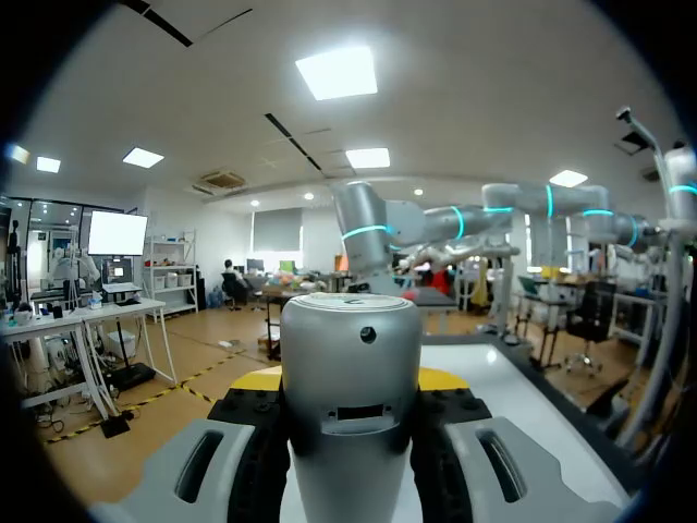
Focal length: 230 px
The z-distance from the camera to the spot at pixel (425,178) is 3.7m.
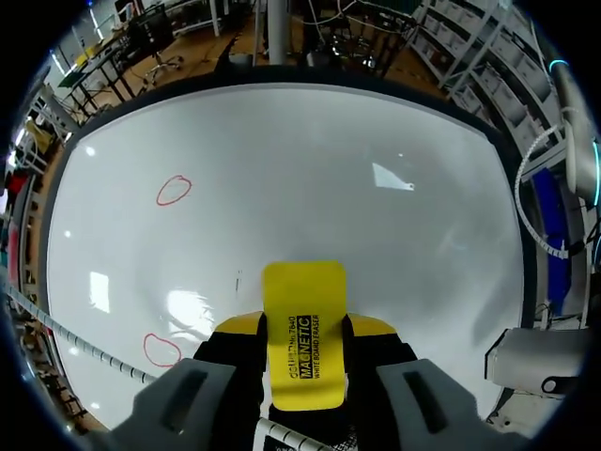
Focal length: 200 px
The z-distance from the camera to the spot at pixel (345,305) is 0.1m.
